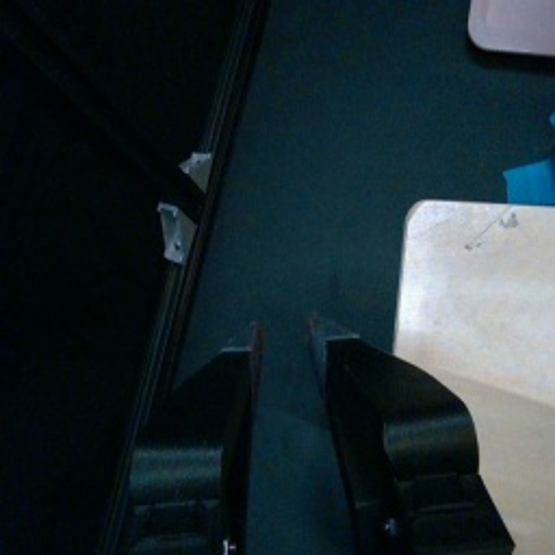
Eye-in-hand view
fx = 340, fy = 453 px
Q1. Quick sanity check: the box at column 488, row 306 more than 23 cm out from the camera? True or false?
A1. false

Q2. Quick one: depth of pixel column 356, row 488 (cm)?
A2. roughly 10.3 cm

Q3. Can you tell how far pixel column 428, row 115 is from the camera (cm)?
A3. roughly 24.6 cm

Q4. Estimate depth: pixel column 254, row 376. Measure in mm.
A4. roughly 124 mm

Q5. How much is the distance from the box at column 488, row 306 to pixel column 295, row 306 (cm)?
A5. roughly 15.0 cm

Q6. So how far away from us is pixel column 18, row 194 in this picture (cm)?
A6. roughly 16.4 cm

